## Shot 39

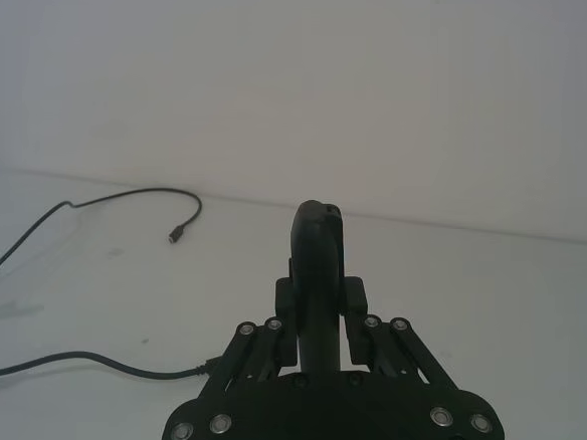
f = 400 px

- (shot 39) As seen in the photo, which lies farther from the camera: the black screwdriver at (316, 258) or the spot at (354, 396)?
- the black screwdriver at (316, 258)
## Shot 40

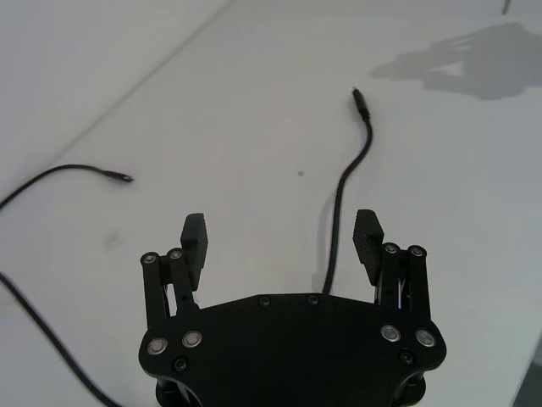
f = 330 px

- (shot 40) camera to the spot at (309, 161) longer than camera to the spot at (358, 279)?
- yes
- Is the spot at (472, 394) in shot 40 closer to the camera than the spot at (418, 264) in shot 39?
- yes
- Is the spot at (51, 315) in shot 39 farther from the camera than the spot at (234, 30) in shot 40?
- no
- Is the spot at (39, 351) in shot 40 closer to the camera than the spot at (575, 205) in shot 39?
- yes
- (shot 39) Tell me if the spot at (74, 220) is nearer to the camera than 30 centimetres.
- no
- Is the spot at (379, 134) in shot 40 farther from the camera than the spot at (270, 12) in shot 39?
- no
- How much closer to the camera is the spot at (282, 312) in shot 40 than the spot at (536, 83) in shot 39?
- 33.9 centimetres
